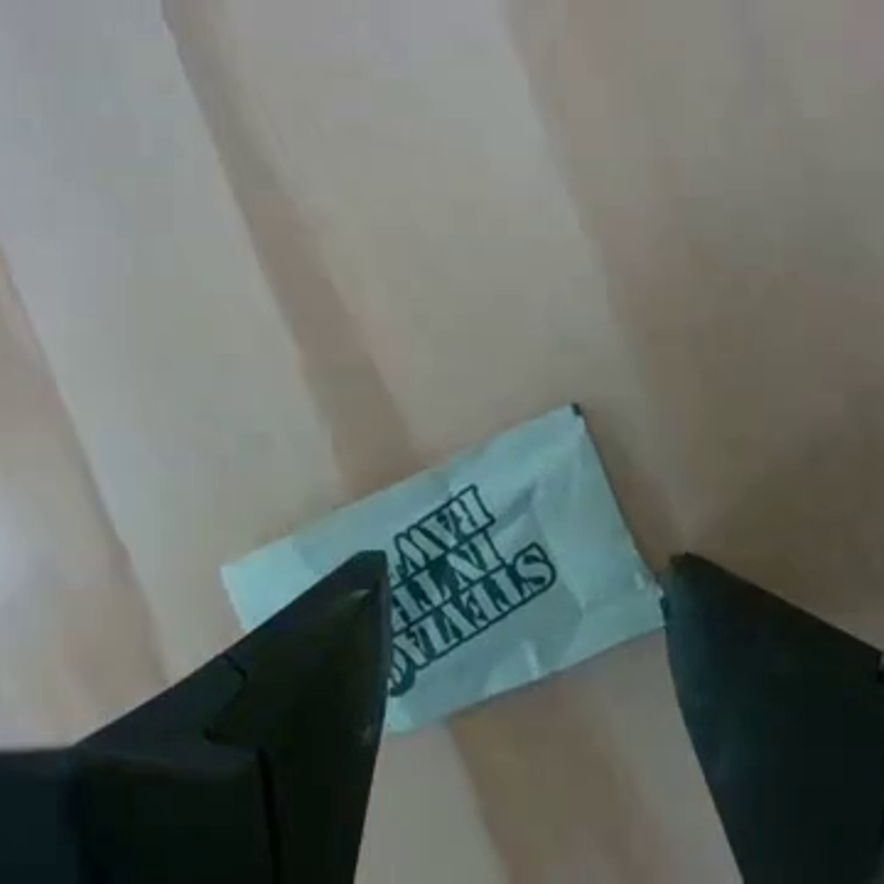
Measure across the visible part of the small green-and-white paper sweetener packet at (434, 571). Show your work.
True span ≈ 3.3 cm
Opposite edges: (396, 485), (490, 696)
Span in the image = √((490 - 396)² + (696 - 485)²) = 231 px
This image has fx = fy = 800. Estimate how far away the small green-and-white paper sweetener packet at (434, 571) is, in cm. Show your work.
Depth = focal length · true span / span in the image = 800 · 3.3 / 231 = 11.4 cm
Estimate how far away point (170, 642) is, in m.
0.132
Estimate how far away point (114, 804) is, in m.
0.038
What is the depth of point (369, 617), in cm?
8.9
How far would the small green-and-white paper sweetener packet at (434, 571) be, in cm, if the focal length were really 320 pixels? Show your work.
Depth = focal length · true span / span in the image = 320 · 3.3 / 231 = 4.6 cm
